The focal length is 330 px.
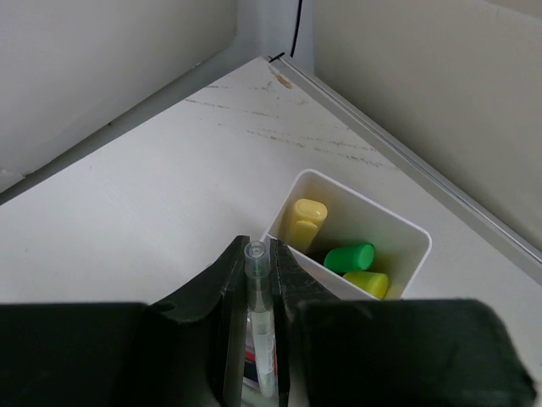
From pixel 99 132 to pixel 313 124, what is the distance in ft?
0.95

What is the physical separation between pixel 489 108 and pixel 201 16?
0.38 meters

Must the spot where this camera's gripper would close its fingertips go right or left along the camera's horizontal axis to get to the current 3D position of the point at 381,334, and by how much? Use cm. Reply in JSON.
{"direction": "right", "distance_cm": 1.6}

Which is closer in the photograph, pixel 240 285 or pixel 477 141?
pixel 240 285

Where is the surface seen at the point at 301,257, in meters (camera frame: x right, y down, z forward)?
(0.019, 0.032, 0.218)

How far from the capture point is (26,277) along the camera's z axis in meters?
0.31

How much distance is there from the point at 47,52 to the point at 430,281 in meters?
0.46

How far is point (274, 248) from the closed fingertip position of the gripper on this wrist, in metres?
0.02

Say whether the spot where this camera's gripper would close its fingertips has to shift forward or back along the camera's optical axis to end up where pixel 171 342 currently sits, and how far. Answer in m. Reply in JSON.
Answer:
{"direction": "back", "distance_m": 0.102}

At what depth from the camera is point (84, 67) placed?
37.6 centimetres

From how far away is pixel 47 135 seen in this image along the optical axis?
15.51 inches

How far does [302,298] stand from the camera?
80 mm

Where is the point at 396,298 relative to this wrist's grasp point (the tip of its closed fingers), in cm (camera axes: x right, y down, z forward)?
(8.5, 4.2, 6.3)

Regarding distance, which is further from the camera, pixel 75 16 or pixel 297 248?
pixel 75 16

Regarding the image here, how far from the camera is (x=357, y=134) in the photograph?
1.355 ft

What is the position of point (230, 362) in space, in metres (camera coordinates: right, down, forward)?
(-0.011, 0.040, 0.086)

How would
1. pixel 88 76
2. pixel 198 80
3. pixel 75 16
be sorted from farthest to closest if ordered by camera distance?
pixel 198 80
pixel 88 76
pixel 75 16

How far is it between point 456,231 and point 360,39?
0.847 ft

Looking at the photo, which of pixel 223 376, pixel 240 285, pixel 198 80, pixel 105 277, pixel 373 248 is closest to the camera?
pixel 223 376

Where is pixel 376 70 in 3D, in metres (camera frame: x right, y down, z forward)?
(0.130, -0.173, 0.416)

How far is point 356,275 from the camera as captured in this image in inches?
9.66

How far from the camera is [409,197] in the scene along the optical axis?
375 mm

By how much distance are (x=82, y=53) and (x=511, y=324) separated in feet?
1.74

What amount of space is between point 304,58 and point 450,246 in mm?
359

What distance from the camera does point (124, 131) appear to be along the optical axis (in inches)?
18.37

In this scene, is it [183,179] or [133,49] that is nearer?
[183,179]

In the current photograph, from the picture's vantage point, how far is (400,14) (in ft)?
1.14
